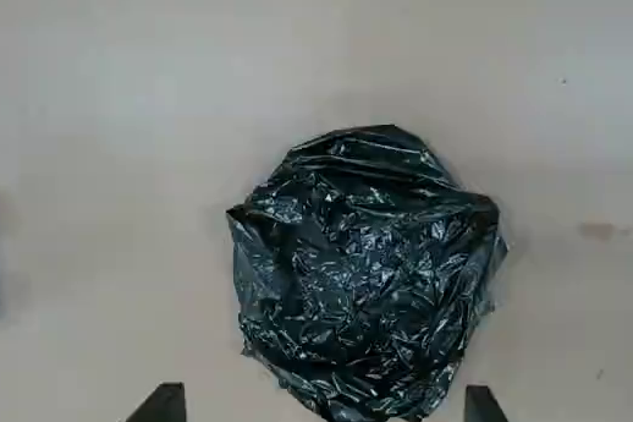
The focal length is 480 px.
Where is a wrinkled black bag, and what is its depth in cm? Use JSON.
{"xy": [365, 257], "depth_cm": 60.6}
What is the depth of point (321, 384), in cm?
59.6
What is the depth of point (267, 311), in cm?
60.6
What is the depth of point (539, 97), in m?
0.56
